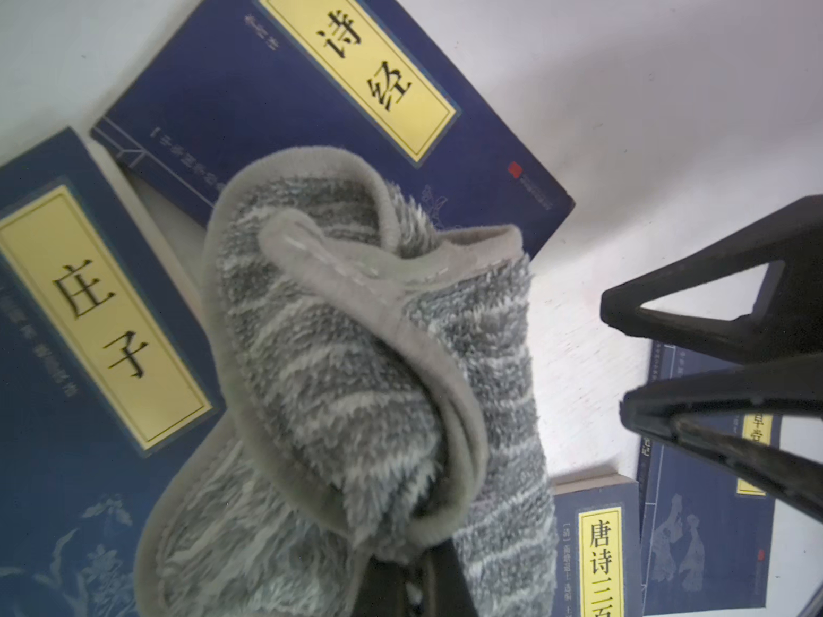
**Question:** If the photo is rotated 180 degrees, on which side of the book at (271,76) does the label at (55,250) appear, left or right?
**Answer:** Right

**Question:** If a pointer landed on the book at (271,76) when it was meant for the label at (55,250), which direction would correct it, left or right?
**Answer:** Left

